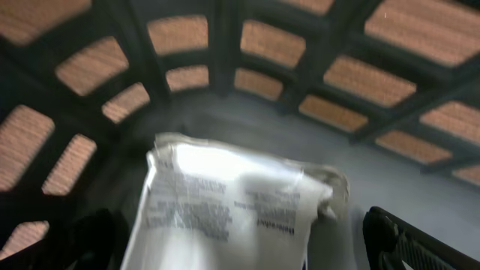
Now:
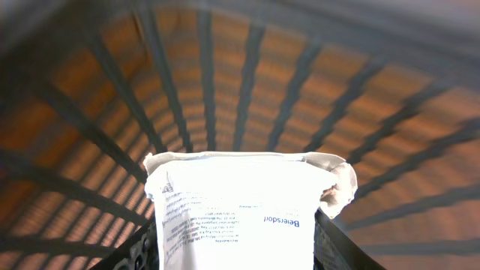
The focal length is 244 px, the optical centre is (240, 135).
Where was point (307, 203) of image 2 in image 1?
moved
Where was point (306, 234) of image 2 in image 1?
on the gripper
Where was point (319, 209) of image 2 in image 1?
on the gripper
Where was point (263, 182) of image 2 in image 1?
moved
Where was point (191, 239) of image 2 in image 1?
moved
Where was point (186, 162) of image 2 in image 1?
moved
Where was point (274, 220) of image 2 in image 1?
moved
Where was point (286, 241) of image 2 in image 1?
moved
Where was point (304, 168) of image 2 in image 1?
moved
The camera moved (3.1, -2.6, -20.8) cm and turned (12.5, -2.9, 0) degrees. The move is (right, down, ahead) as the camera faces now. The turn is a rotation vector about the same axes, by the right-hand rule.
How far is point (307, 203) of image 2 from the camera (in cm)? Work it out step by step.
In image 1: it moved, so can't triangulate
Estimated depth ≈ 8.0 cm
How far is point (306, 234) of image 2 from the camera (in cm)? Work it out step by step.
In image 1: it moves with the camera, so can't triangulate
Estimated depth ≈ 7.5 cm
